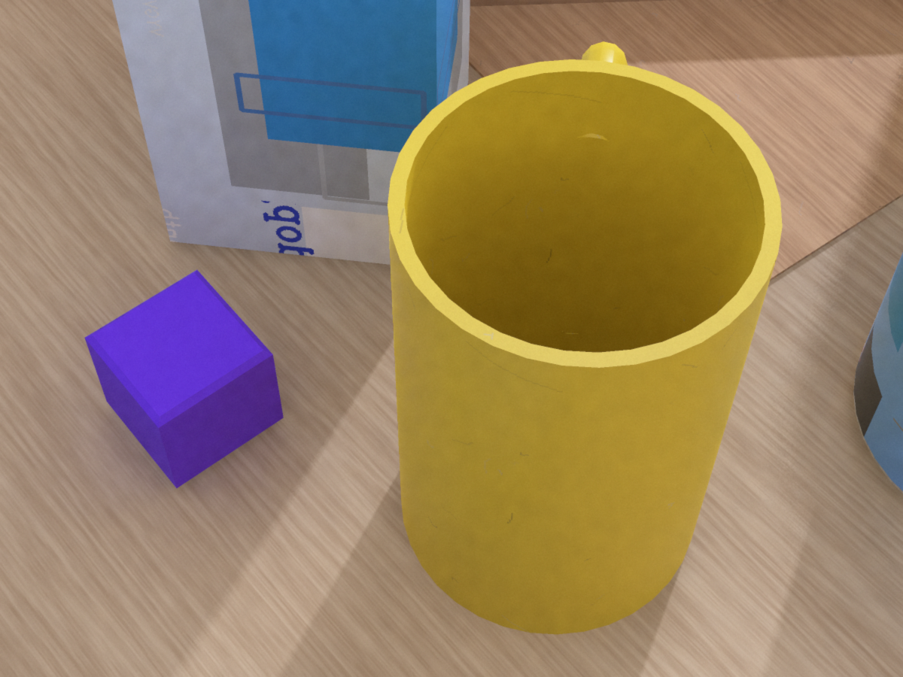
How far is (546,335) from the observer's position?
1.195 feet

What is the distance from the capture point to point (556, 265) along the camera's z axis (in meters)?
0.341

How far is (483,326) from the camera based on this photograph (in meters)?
0.257

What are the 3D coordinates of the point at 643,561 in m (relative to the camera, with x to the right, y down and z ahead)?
(0.041, 0.047, 0.324)

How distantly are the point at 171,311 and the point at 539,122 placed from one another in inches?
4.14

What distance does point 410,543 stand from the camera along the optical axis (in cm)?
35.6

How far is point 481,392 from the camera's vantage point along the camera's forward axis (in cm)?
26.9

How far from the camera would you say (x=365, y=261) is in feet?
1.317

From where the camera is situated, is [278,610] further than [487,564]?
Yes

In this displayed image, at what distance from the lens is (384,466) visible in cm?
36.8

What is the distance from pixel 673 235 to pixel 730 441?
7.6 cm

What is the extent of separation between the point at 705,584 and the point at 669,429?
0.087 metres

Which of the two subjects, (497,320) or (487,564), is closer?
(487,564)

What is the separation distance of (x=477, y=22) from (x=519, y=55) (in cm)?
1.8

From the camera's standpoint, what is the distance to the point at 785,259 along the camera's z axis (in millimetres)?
403

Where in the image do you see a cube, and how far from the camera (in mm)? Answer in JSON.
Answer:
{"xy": [186, 377], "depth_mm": 345}

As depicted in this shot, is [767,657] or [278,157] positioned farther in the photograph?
[278,157]

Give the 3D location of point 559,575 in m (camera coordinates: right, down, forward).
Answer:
(0.023, 0.050, 0.319)
